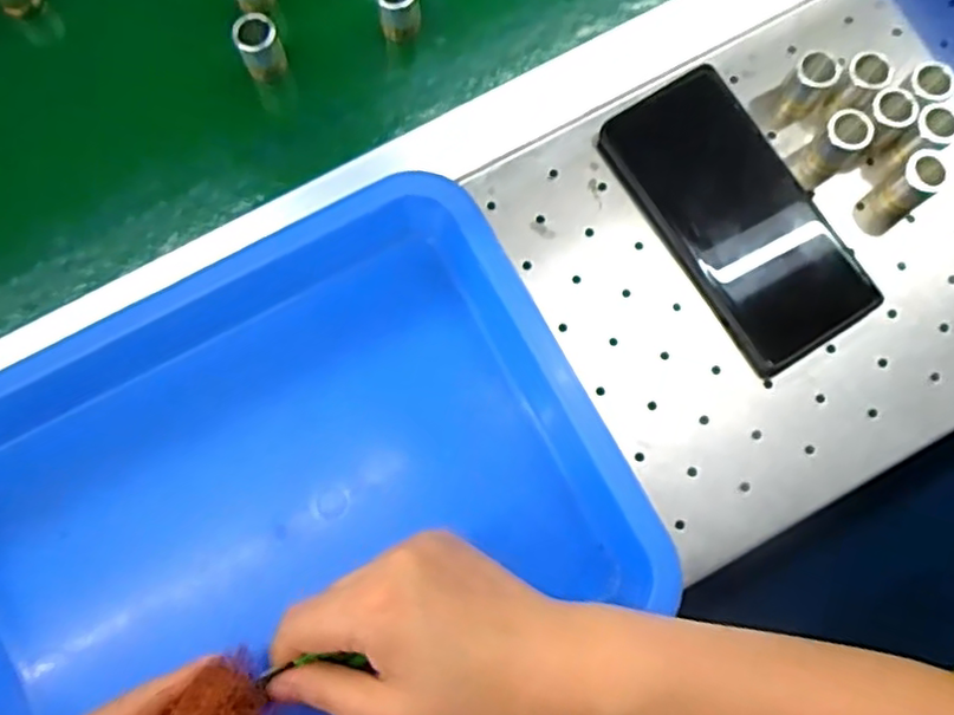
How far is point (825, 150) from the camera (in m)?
0.390
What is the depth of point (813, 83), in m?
0.400
